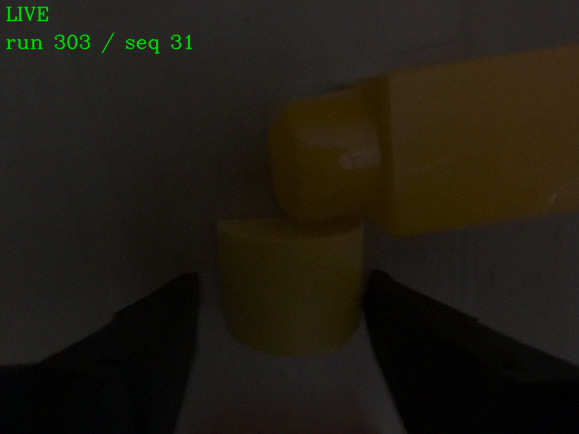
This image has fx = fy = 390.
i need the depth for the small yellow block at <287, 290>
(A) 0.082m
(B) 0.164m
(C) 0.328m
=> A
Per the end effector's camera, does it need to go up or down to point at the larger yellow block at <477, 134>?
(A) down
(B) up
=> B
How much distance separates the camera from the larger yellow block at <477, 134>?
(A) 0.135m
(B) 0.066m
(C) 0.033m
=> B
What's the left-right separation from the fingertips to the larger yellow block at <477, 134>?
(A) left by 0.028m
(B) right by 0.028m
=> B
